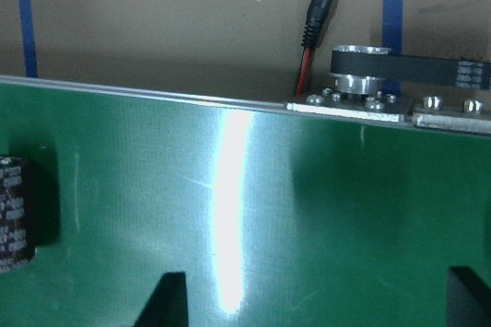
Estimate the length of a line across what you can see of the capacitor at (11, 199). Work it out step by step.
Physical size ≈ 5.6 cm
Opposite edges: (11, 156), (11, 269)
Size in pixels = 269 - 156 = 113 px
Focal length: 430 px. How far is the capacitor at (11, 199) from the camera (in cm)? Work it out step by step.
Depth = focal length × physical size / size in pixels = 430 × 5.6 / 113 = 21.3 cm
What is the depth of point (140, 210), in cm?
20.6
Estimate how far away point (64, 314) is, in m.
0.228
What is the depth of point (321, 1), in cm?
22.4
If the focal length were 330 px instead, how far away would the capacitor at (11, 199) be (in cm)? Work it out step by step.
Depth = focal length × physical size / size in pixels = 330 × 5.6 / 113 = 16.4 cm
